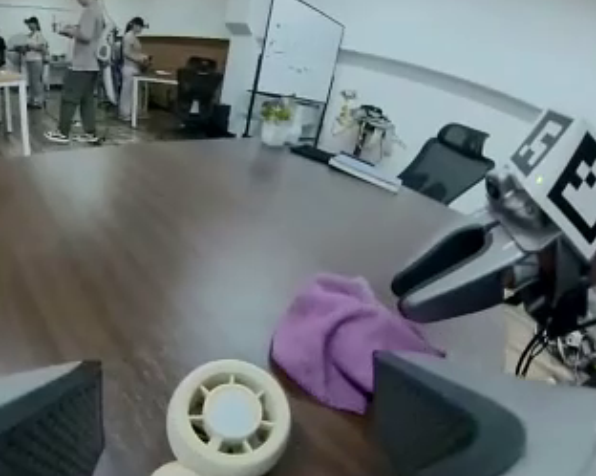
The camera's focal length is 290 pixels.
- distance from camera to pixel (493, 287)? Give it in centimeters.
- About 20.0 centimeters from the camera.
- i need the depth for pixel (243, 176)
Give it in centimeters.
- 60.3 centimeters.
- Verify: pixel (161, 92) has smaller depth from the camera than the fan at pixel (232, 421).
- No
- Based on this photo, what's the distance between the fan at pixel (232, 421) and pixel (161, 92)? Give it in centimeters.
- I'd say 522.6 centimeters.
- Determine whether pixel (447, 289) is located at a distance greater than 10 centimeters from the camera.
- Yes
